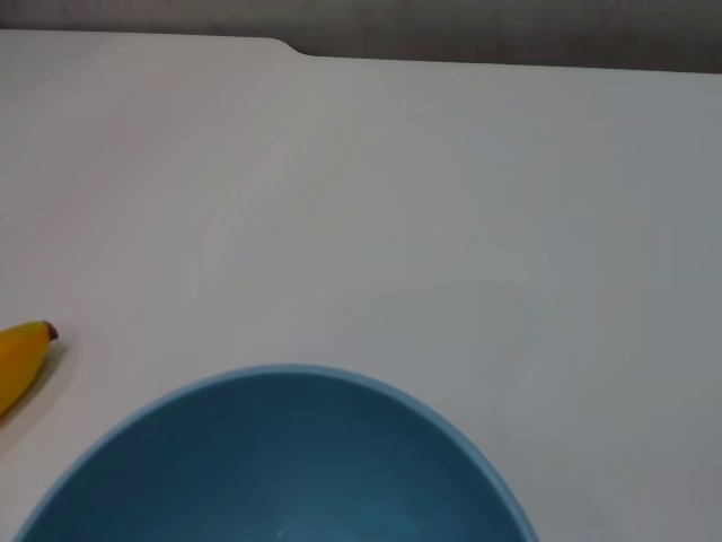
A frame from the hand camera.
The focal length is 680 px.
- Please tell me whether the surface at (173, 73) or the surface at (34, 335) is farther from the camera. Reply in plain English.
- The surface at (173, 73) sits farther back.
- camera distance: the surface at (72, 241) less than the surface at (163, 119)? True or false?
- True
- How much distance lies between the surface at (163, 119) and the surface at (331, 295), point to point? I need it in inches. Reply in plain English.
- Estimated: 10.6 in.
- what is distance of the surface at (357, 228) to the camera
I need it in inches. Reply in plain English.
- That's 16.2 in.
